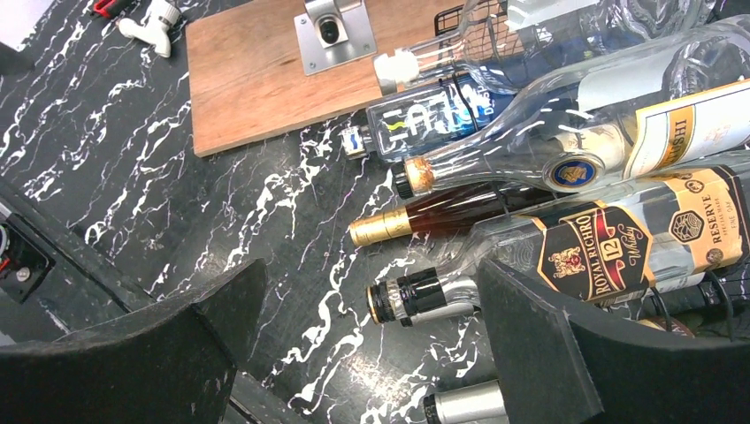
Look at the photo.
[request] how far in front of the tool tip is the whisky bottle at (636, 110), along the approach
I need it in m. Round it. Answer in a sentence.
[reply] The whisky bottle at (636, 110) is 0.12 meters ahead.
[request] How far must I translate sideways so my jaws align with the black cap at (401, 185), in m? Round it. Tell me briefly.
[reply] Looks like 0.02 meters to the right.
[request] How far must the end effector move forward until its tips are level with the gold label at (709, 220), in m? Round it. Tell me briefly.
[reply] Around 0.06 meters to go.
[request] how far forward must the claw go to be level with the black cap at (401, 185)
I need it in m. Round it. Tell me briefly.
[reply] Approx. 0.12 meters.
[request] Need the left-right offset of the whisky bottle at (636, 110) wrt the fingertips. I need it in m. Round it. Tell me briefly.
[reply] 0.16 meters to the right.
